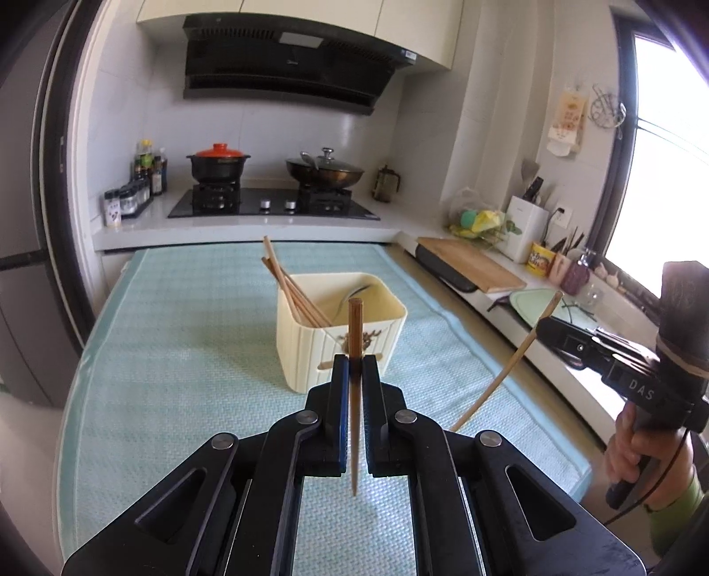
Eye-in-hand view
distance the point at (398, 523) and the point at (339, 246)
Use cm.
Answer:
approximately 74.0 cm
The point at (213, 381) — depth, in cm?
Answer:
approximately 34.9 cm
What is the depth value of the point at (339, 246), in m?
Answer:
approximately 0.837 m
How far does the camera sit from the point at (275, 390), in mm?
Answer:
approximately 366 mm
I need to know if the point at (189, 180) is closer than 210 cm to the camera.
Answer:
yes
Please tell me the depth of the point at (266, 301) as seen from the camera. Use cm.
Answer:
approximately 54.6 cm
